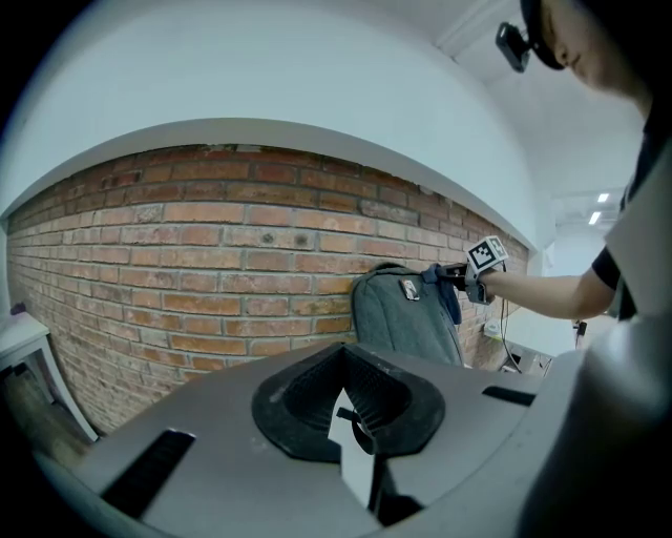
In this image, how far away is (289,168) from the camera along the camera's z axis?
1.232 feet

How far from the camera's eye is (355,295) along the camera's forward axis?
373mm

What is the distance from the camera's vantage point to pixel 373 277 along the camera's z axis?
0.399 metres

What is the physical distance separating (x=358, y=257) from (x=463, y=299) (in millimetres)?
623

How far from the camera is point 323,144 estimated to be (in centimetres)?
31.4

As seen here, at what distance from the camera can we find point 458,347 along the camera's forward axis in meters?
0.307

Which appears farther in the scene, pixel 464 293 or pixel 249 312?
pixel 464 293

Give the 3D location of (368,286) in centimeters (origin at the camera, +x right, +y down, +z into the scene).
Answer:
(7.4, 4.7, 37.9)

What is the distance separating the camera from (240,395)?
1.89 inches

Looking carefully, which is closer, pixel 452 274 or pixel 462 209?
pixel 452 274

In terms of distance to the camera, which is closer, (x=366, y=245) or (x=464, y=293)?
(x=366, y=245)

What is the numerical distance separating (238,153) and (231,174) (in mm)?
65

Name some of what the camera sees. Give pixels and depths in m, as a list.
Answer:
- backpack (404, 314): 0.333 m

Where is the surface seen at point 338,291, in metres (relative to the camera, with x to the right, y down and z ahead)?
(0.002, 0.069, 0.444)

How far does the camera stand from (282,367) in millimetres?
74

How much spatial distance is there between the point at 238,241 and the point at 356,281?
0.320m

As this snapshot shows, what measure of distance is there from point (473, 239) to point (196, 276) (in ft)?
3.652

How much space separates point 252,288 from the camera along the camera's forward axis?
0.370 meters
